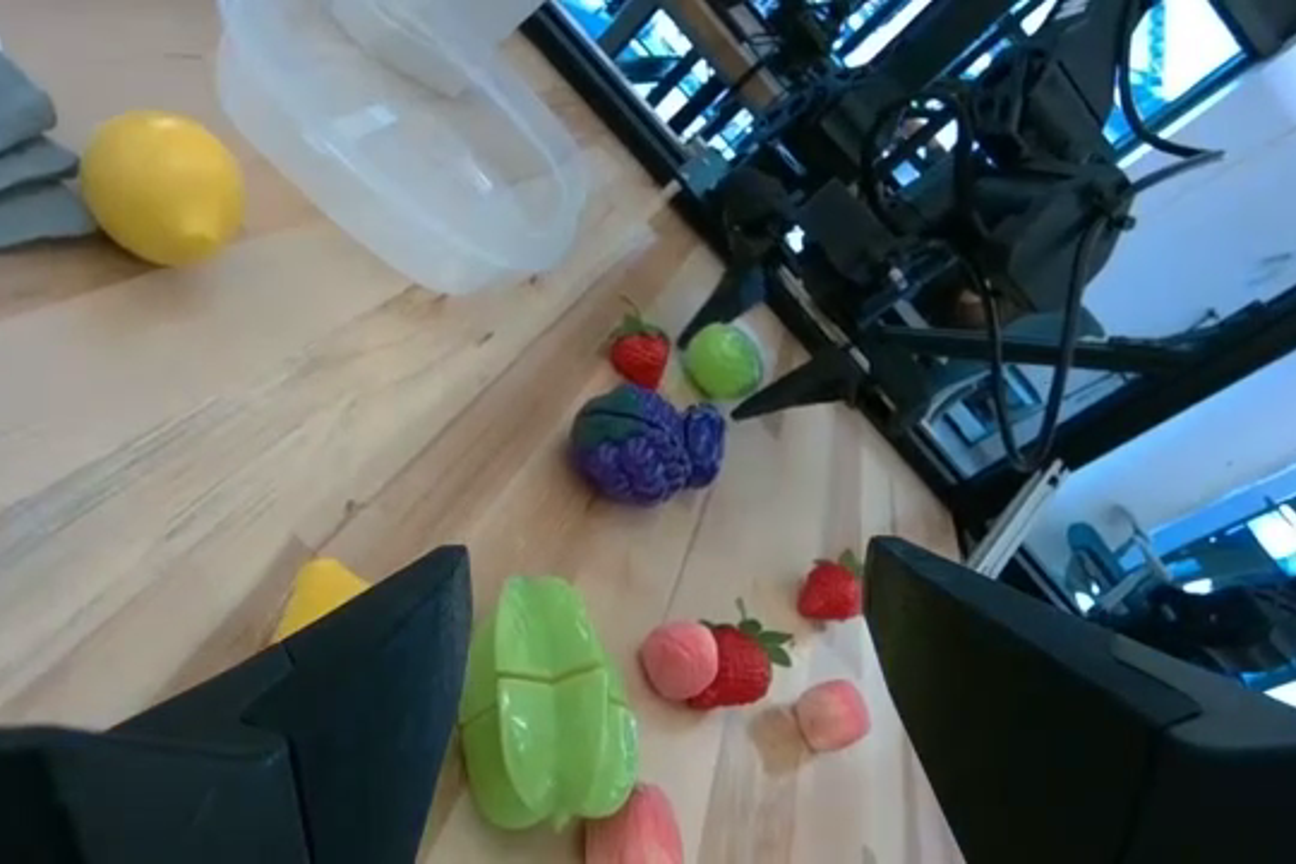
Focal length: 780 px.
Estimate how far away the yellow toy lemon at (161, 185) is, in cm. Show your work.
True size ≈ 4.3 cm
Edge pixels: (111, 236), (213, 134)
Apparent size = √((213 − 111)² + (236 − 134)²) = 144 px
Depth = focal length × true size / apparent size = 780 × 4.3 / 144 = 23.3 cm
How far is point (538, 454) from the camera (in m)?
0.332
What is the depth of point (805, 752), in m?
0.345
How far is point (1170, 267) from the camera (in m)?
4.180
